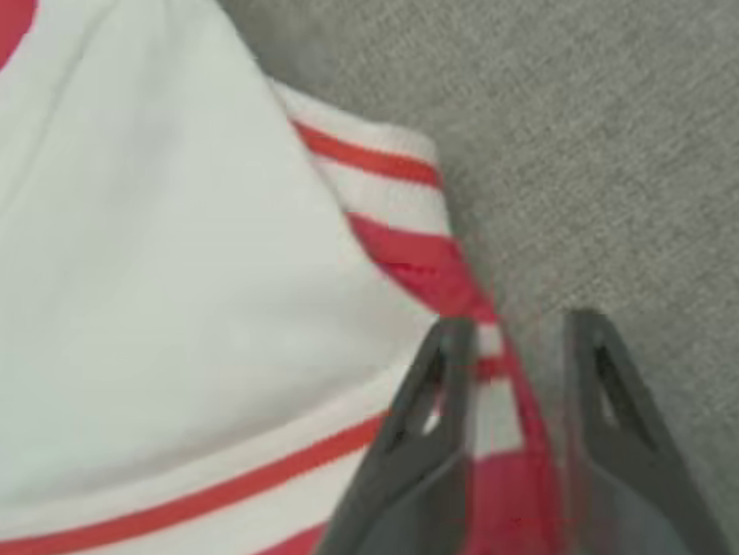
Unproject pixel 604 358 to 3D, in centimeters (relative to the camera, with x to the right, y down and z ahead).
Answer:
(2.7, 0.9, 8.8)

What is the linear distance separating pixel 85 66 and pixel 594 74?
94 mm

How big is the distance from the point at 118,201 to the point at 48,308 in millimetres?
23

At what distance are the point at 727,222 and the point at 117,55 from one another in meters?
0.109

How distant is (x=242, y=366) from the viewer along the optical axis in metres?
0.120

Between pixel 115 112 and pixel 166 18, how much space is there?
0.019 meters

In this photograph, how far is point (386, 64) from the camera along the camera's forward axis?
0.449ft

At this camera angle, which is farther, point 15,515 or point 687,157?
point 15,515

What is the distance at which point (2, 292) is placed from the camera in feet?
0.504

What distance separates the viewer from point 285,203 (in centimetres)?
12.3

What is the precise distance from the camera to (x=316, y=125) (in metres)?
0.128

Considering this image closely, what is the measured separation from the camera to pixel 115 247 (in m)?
0.140

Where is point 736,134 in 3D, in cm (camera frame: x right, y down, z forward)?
(5.0, -1.9, 10.1)

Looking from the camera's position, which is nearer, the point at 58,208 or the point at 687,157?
the point at 687,157

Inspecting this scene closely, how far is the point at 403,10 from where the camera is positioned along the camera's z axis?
13.9 cm

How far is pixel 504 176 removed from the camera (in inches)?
4.66

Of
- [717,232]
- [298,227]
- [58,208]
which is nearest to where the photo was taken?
[717,232]

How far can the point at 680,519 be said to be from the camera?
6.7cm

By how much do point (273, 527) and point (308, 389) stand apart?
2.0cm

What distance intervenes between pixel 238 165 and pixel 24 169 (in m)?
0.055

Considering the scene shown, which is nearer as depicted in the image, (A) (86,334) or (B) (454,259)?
(B) (454,259)

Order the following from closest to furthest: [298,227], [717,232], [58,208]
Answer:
[717,232] < [298,227] < [58,208]

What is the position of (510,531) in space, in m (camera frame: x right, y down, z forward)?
(0.018, 0.033, 0.101)
